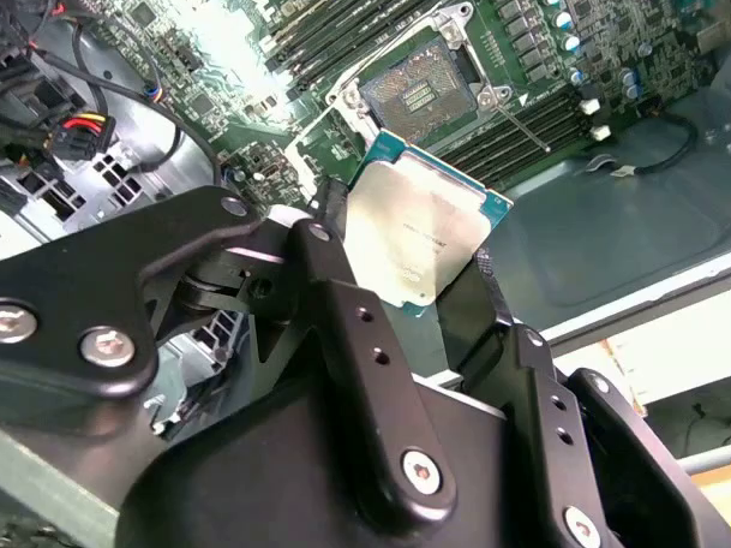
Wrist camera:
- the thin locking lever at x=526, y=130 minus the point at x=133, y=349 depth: 25 cm
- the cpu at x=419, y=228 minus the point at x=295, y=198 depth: -20 cm
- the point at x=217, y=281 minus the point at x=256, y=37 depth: -18 cm
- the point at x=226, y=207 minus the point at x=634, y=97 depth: -19 cm
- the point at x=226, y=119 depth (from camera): 31 cm
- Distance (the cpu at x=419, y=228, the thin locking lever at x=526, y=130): 21 cm
